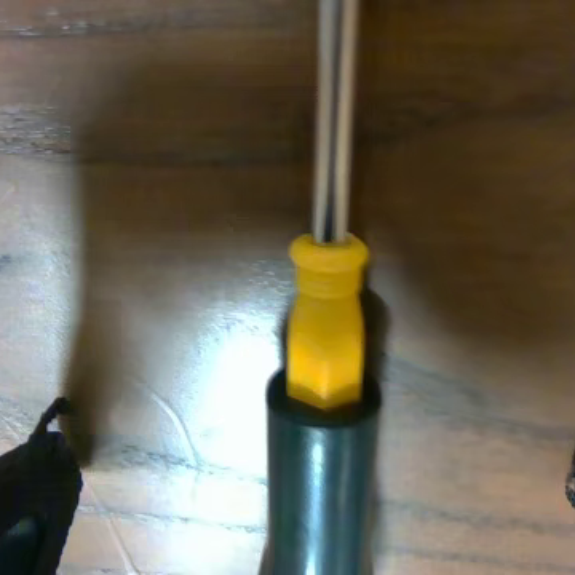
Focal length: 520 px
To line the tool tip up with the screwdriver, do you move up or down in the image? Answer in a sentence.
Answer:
It's up.
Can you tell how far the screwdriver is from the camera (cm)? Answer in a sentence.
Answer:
Its depth is about 8 centimetres.
